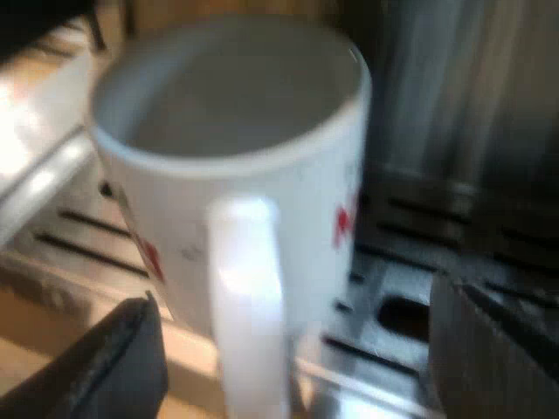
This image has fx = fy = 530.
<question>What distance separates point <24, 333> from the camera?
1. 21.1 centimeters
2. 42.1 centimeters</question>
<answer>1</answer>
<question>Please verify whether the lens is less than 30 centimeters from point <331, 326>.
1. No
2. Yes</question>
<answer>2</answer>
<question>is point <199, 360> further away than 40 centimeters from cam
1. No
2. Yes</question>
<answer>1</answer>
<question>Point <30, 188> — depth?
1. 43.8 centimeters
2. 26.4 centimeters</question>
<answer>2</answer>
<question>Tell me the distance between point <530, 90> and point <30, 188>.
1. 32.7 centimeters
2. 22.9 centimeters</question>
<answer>2</answer>
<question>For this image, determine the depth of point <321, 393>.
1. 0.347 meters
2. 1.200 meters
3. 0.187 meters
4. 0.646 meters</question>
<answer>3</answer>
